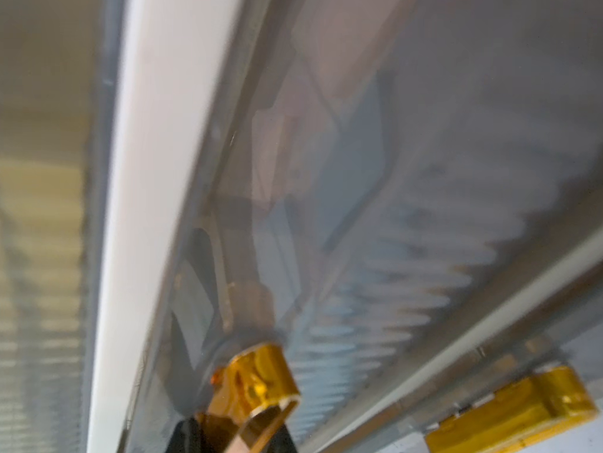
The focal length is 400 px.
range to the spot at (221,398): 3 inches
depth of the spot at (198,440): 3 inches
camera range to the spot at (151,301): 3 inches
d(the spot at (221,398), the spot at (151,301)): 1 inch
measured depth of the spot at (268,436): 3 inches
